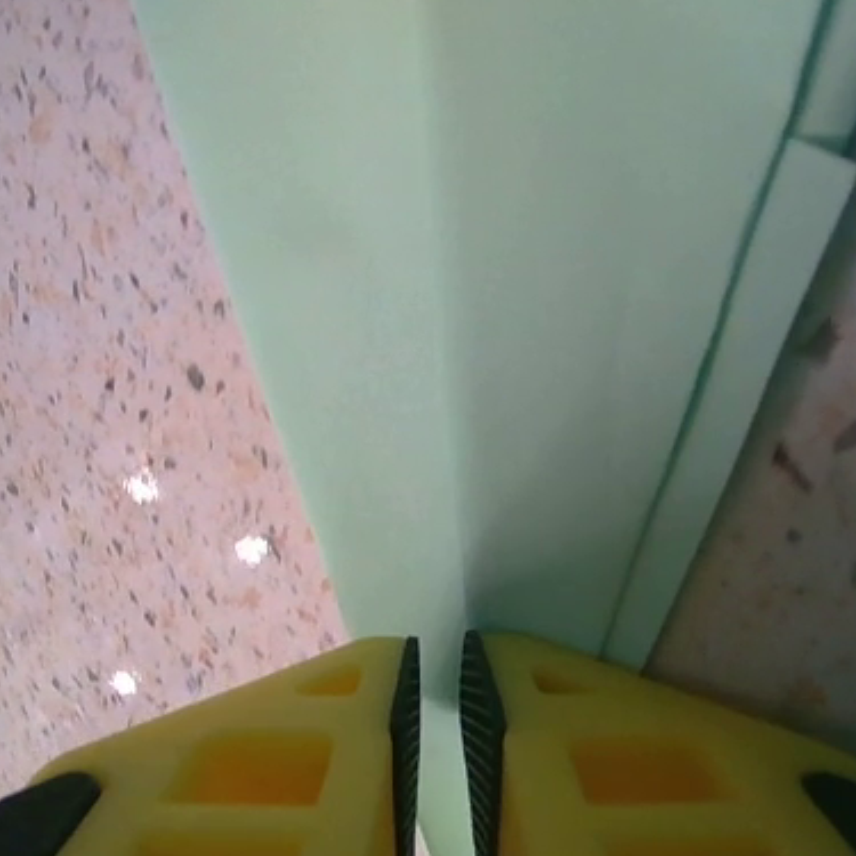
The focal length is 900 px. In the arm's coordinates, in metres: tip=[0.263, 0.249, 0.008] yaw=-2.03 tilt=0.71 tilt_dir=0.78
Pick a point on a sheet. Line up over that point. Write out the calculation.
Sheet: pixel (567, 204)
Spot straight below the gripper: (463, 668)
Error right in the picture ≈ 0.012 m
Error up in the picture ≈ 0.050 m
Picture right, in the arm's axes = (cos(yaw), sin(yaw)) = (cos(-2.03), sin(-2.03)) = (-0.443, -0.896)
Picture up, in the arm's axes = (-sin(yaw), cos(yaw)) = (0.896, -0.443)
Move = error right × picture right + error up × picture up = 0.012 × (-0.443, -0.896) + 0.050 × (0.896, -0.443) = (0.039, -0.033) m
New position = tip + move = (0.263, 0.249) + (0.039, -0.033) = (0.302, 0.216) m
Length of the move = √(0.039² + (-0.033)²) = 0.051 m
Already lined up (within 0.02 m)? 0.051 ≥ 0.02, so no
